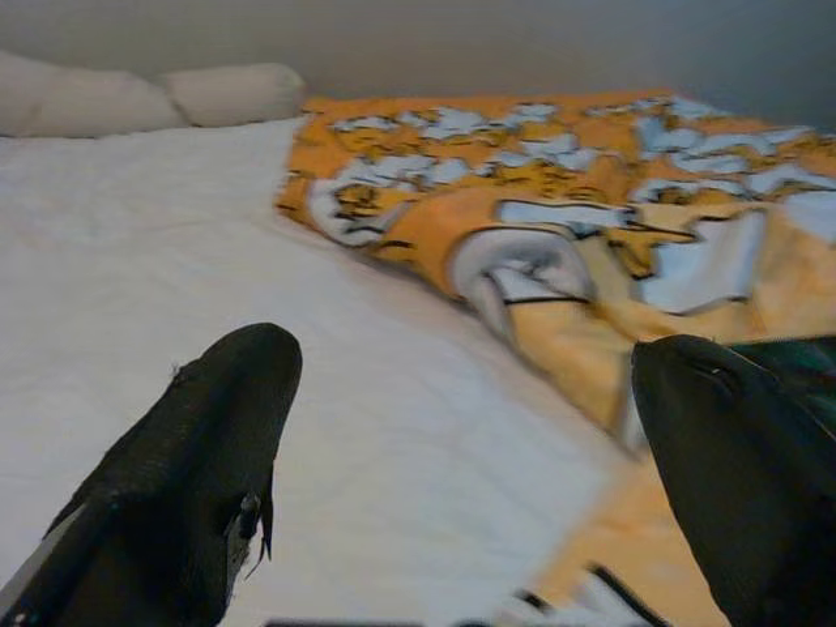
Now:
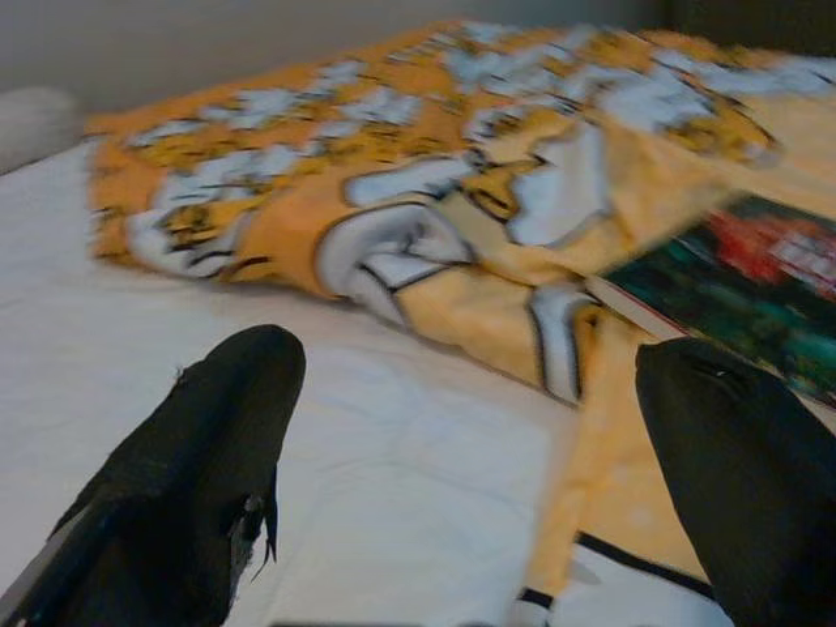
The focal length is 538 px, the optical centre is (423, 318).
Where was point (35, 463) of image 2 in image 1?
[179, 342]
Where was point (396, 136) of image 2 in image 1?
[564, 179]
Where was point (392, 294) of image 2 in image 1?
[505, 306]
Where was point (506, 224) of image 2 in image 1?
[637, 281]
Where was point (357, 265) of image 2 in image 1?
[483, 273]
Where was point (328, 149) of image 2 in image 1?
[498, 174]
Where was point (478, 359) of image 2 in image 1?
[563, 391]
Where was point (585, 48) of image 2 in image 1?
[793, 150]
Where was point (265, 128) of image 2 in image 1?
[451, 143]
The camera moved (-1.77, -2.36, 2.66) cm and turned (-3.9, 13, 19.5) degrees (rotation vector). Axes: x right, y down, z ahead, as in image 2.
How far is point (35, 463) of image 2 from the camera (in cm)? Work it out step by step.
In image 1: (179, 342)
Lens distortion: small
Without the rotation = (179, 342) rotated by (3.9, -13, -19.5) degrees = (37, 420)
Parallax in y = 420 - 463 = -43 px
Pixels from centre = 420 - 318 = 102 px
Depth = (focal length * move down - pixels from centre * move ahead) / parallax = (538 * (-2.36) - 102 * 2.66) / (-43) = (-1269.68 - 271.32) / (-43) = -1541 / (-43) = 35.8 cm
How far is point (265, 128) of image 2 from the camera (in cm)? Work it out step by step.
In image 1: (451, 143)
Lens distortion: small
Without the rotation = (451, 143) rotated by (3.9, -13, -19.5) degrees = (259, 119)
Parallax in y = 119 - 128 = -9 px, too small to triangulate
Depth by eye: about 81.9 cm
